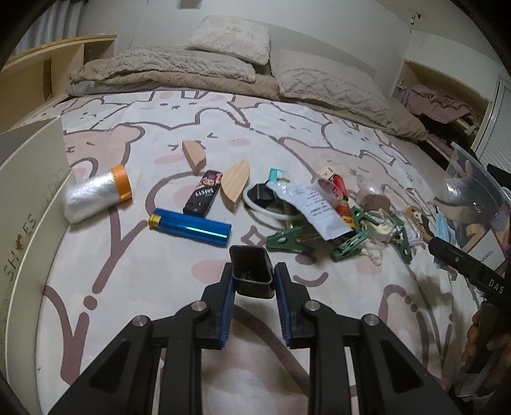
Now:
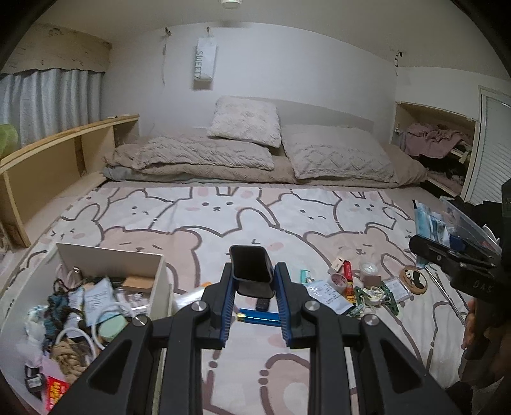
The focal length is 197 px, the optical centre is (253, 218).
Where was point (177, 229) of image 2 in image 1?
[119, 124]
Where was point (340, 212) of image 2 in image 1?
[329, 132]
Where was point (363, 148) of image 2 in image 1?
[362, 86]
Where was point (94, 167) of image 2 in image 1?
[60, 89]
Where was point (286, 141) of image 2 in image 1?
[275, 62]
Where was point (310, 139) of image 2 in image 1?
[302, 62]
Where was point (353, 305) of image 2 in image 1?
[352, 230]
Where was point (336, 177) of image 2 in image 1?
[327, 104]
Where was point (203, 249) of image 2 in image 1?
[142, 141]
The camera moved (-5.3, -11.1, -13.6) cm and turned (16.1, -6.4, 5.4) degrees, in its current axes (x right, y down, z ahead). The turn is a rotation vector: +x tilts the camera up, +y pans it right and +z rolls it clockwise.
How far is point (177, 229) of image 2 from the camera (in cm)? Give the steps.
In image 1: (119, 124)
Lens distortion: too large to triangulate
Depth by eye ≈ 54.9 cm
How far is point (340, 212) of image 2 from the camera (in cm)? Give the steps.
In image 1: (329, 132)
Lens distortion: too large to triangulate
Depth by eye ≈ 68.5 cm
